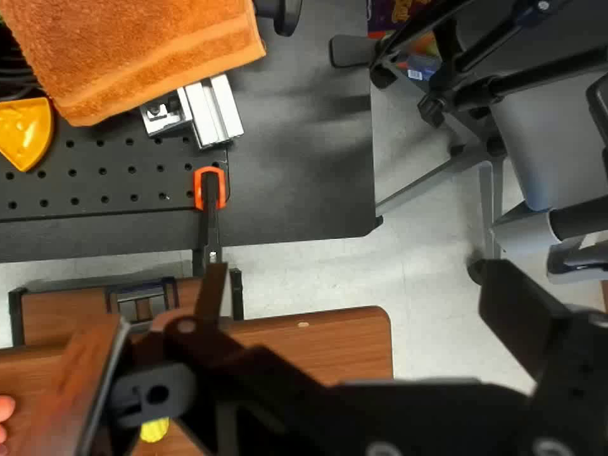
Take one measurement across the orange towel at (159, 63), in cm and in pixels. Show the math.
Physical size ≈ 17.1 cm
Edge pixels: (27, 63), (248, 63)
Apparent size = 248 − 27 = 221 px
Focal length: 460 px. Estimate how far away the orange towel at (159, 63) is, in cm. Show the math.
Depth = focal length × physical size / apparent size = 460 × 17.1 / 221 = 35.6 cm
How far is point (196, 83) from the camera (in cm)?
40.8
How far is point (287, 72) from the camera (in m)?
0.47
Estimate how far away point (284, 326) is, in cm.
45.6
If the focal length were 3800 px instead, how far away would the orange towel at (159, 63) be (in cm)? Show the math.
Depth = focal length × physical size / apparent size = 3800 × 17.1 / 221 = 294.0 cm
